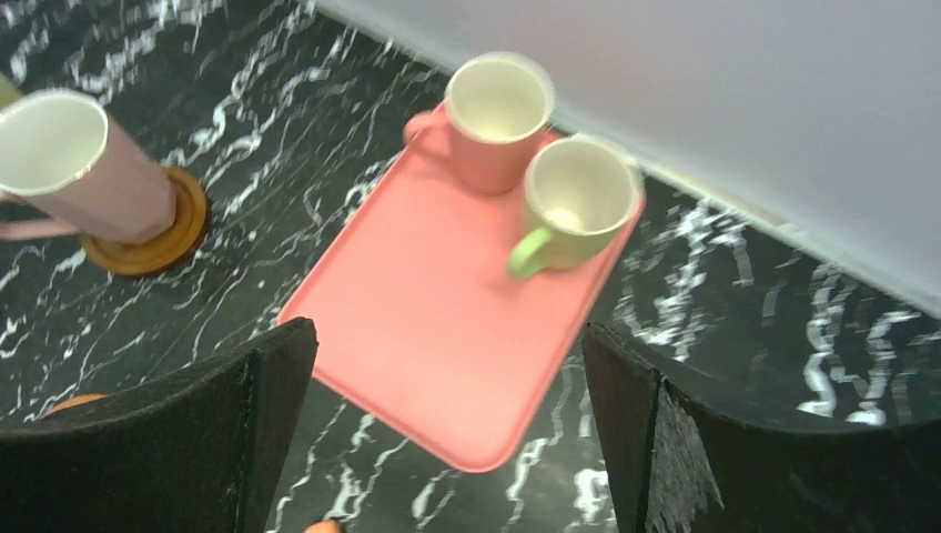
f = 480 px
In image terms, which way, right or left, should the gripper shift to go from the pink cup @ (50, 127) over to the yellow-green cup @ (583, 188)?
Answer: Right
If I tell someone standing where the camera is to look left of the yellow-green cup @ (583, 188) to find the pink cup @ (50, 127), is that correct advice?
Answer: Yes
